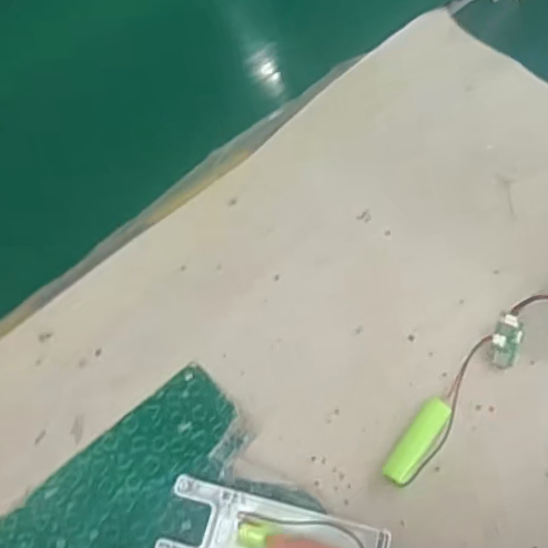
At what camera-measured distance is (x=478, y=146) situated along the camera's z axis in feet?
1.431

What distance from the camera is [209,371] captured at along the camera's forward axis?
354 millimetres

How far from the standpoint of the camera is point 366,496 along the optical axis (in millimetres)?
317

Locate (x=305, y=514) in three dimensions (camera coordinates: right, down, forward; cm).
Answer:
(1.6, 11.6, 30.6)

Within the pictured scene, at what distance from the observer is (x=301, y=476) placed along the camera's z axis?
32.2 cm

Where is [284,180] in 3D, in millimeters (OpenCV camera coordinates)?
(7, -62, 416)

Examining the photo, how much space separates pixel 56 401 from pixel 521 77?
0.395 metres

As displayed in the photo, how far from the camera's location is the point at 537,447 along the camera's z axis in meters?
0.326

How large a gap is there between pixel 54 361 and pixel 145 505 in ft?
0.320

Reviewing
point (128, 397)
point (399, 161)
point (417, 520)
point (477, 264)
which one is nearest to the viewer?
point (417, 520)

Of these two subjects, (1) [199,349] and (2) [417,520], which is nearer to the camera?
(2) [417,520]

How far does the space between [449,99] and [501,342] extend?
0.198 m

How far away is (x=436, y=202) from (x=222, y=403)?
19.2 centimetres

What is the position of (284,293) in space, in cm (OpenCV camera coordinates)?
(0.7, 1.2, 37.7)

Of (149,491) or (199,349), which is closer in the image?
(149,491)

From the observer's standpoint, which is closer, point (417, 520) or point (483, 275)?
point (417, 520)

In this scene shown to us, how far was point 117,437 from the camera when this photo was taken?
0.338m

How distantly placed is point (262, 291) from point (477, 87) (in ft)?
0.764

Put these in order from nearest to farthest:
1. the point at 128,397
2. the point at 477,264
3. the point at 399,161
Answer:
the point at 128,397 < the point at 477,264 < the point at 399,161

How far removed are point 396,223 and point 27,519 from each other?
26.7 cm

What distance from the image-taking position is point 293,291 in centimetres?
37.8

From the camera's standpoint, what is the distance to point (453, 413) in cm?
32.9

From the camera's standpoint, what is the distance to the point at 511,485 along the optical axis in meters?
0.316
